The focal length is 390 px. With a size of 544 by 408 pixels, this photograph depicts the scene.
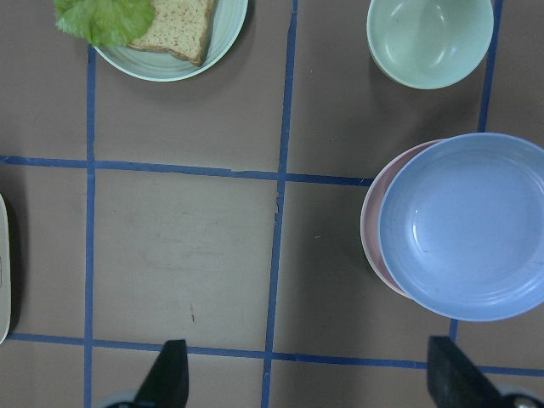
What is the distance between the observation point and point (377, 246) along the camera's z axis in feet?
1.567

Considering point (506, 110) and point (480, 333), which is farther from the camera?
point (480, 333)

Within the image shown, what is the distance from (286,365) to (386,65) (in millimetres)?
399

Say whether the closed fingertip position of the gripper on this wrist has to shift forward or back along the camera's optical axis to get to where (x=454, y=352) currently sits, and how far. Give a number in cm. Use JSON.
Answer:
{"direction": "back", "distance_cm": 3.0}

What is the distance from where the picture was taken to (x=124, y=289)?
51.5 centimetres

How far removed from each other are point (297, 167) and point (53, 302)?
0.368 meters

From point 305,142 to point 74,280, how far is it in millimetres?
350

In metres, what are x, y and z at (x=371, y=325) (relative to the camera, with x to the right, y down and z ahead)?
(0.127, 0.161, 0.519)

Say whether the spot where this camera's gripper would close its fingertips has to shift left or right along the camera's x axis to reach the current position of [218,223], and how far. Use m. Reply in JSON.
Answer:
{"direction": "left", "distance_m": 0.085}

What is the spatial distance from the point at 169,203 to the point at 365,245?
24.9 cm

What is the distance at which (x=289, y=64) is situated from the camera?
1.568ft

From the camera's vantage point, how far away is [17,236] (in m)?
0.509

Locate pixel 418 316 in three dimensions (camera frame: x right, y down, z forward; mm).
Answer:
(188, 149, 517)

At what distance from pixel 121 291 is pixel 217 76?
0.302 meters

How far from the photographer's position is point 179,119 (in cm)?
48.7

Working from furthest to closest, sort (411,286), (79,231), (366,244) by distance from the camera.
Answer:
(79,231) > (366,244) > (411,286)

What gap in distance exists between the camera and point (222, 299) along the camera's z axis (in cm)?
51.5

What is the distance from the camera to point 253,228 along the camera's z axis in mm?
503

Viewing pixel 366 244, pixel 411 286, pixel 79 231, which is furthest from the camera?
pixel 79 231

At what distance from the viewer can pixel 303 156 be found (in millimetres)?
492

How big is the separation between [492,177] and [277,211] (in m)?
0.245

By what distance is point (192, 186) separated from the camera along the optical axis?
49.7 centimetres

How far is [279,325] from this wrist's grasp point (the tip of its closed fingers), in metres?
0.374

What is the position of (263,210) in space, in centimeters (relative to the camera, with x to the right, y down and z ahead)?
(-1.5, 0.9, 50.0)

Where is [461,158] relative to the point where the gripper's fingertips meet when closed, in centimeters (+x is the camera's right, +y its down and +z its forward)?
(18.2, -10.5, 24.8)

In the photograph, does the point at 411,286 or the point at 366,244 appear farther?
the point at 366,244
